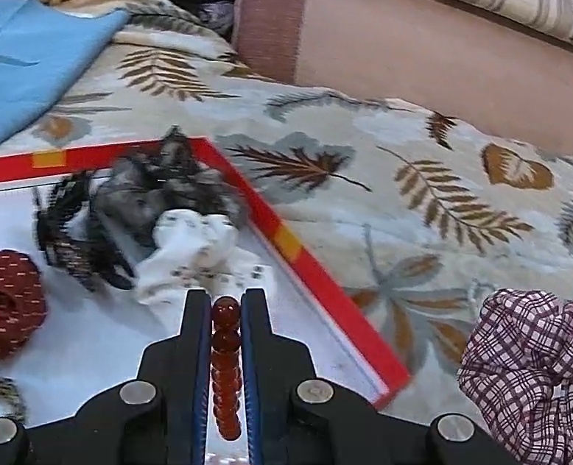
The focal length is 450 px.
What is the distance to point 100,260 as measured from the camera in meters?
0.238

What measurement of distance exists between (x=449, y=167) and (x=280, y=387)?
47.3 cm

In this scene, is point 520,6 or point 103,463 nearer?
point 103,463

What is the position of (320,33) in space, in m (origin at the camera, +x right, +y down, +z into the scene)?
(0.055, -0.292, 0.625)

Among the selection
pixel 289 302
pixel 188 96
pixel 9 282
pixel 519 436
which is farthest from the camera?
pixel 188 96

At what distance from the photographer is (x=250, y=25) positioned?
25.48 inches

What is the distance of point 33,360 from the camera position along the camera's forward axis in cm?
20.4

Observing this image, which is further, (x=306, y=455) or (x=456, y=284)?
(x=456, y=284)

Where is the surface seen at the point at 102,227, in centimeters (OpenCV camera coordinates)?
(-10.7, -0.2, 24.9)

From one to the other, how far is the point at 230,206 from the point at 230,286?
8.4 centimetres

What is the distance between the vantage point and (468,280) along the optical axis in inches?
14.19

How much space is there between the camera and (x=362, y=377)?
0.255m

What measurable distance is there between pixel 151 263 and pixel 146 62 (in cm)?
40.0

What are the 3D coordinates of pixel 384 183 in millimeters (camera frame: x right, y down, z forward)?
(97, -47, 441)

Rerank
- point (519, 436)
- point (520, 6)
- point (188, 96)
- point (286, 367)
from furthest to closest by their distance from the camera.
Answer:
point (520, 6), point (188, 96), point (519, 436), point (286, 367)

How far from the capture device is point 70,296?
0.793 ft

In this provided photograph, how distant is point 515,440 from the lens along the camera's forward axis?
12.1 cm

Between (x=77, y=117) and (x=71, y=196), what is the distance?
18.2 centimetres

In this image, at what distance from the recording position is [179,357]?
0.094 metres

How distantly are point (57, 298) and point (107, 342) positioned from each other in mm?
42

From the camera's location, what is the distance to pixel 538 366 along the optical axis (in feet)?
0.434

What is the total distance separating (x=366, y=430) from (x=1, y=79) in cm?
52.4

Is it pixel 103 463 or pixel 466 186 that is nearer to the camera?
pixel 103 463
